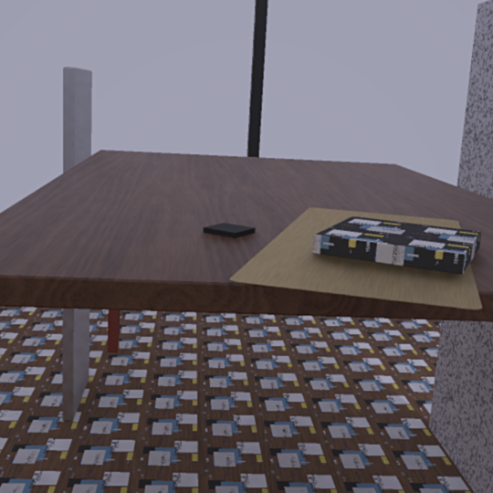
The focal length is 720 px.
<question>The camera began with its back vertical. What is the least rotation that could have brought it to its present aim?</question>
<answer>~12 degrees</answer>
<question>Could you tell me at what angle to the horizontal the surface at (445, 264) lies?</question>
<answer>~90 degrees</answer>
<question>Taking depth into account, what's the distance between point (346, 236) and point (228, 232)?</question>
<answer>~15.0cm</answer>
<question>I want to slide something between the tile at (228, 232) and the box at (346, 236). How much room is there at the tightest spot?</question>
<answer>~9.9cm</answer>
